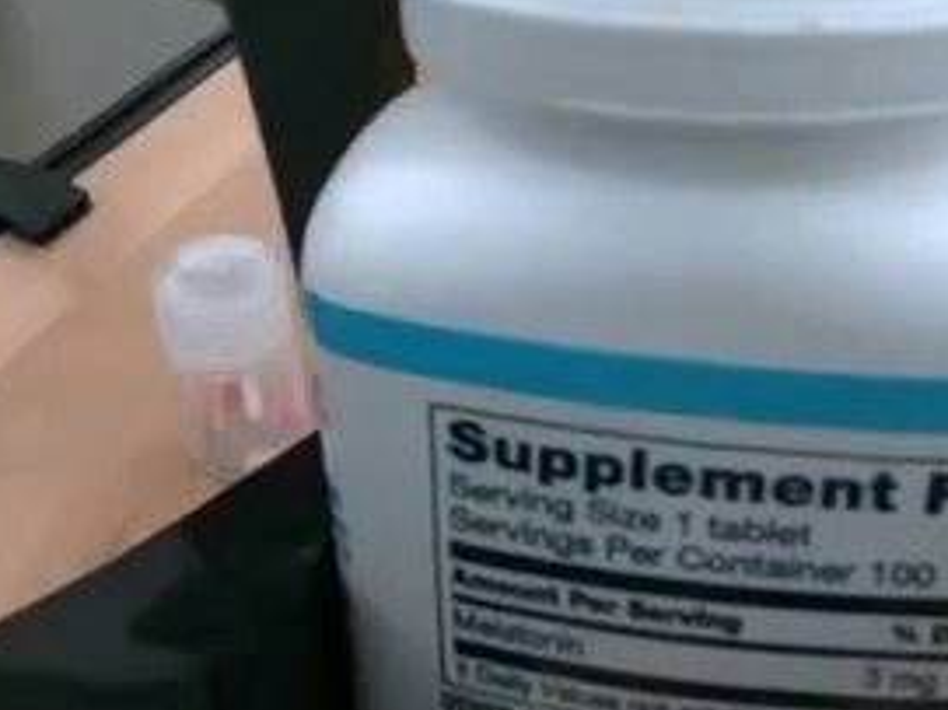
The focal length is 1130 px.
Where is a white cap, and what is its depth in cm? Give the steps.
Position in the image: (225, 278)
Opposite edges: (222, 236), (222, 372)
Span in the image = 372 − 236 = 136 px
Physical span ≈ 3.4 cm
Depth = focal length × physical span / span in the image = 1130 × 3.4 / 136 = 28.2 cm
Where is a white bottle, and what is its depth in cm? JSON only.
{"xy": [729, 285], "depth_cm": 5.8}
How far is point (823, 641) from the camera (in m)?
0.063
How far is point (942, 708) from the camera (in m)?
0.064
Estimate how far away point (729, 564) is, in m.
0.063
